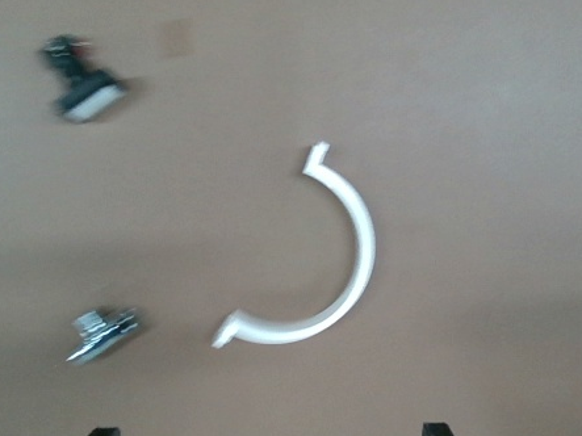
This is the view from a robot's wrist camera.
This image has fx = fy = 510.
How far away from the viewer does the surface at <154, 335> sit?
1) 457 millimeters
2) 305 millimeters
1) 457 millimeters
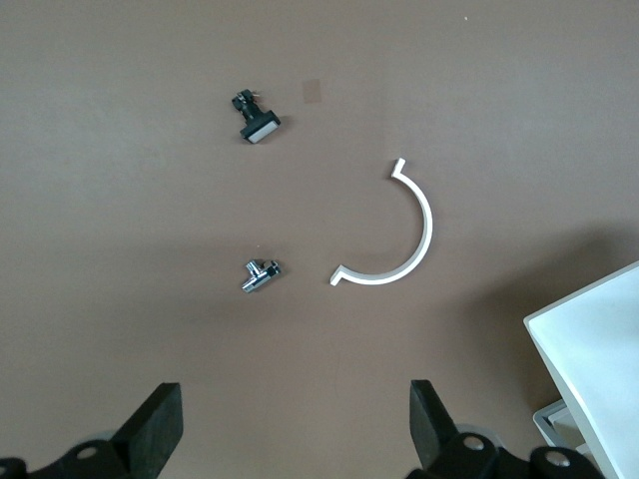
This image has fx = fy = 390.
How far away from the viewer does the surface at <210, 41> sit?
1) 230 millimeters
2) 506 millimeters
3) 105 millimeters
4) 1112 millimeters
2) 506 millimeters
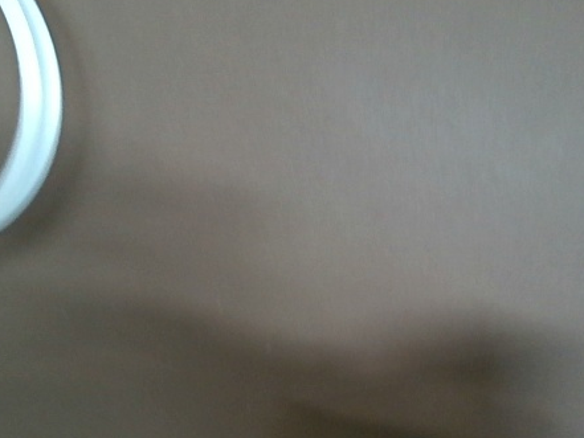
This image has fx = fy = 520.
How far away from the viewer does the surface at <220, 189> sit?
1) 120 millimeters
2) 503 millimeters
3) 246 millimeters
3) 246 millimeters
